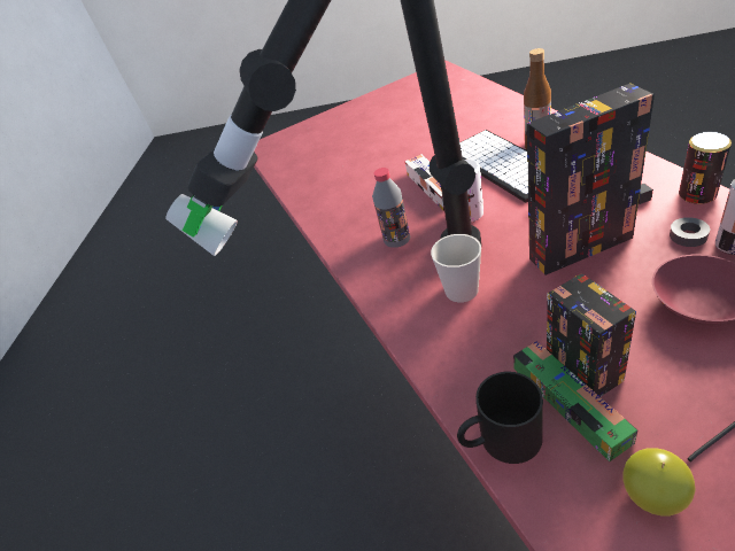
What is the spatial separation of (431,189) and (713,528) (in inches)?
31.77

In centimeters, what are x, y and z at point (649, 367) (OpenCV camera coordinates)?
(42.5, 13.9, 80.6)

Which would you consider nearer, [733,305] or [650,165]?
[733,305]

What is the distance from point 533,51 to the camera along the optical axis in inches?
45.54

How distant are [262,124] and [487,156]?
0.71 meters

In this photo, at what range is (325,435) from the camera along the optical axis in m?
1.87

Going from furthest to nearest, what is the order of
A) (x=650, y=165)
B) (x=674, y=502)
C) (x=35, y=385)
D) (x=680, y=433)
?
(x=35, y=385) > (x=650, y=165) > (x=680, y=433) > (x=674, y=502)

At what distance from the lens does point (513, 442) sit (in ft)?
2.32

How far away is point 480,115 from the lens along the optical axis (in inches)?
57.99

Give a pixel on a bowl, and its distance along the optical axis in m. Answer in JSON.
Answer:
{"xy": [697, 287], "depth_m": 0.889}

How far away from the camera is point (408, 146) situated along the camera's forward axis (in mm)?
1437

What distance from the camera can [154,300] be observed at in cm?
263.7

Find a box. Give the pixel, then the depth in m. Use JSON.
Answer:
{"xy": [577, 402], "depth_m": 0.751}

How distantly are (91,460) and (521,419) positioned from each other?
182.6cm

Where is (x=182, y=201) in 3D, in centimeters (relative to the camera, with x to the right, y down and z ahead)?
(-28.8, -11.5, 82.9)

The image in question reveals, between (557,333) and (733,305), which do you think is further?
(733,305)

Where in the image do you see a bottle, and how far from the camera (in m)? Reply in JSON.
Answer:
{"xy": [536, 91], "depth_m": 1.187}

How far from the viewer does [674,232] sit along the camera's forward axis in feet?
3.18

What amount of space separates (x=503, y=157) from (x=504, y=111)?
0.26m

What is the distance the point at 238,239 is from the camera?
2862 mm
